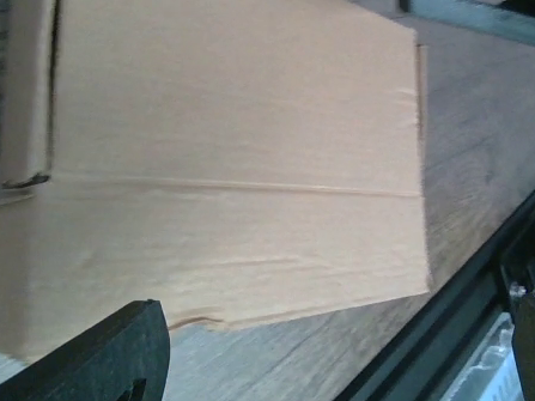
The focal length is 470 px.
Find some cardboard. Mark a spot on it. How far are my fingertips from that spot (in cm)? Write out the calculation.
Where the fingertips would meet: pixel (341, 325), depth ≈ 9.5 cm
Cardboard: pixel (210, 153), depth ≈ 16.4 cm
Ahead = object depth - fingertip depth = 16.4 - 9.5 = 6.9 cm
Right of the fingertips ≈ -4.6 cm
Down from the fingertips ≈ -3.5 cm
Total distance = √(ahead² + right² + down²) = √(6.9² + (-4.6)² + (-3.5)²) = 9.0 cm
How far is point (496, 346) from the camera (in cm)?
37.8
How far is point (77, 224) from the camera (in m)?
0.133
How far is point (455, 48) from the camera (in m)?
0.401
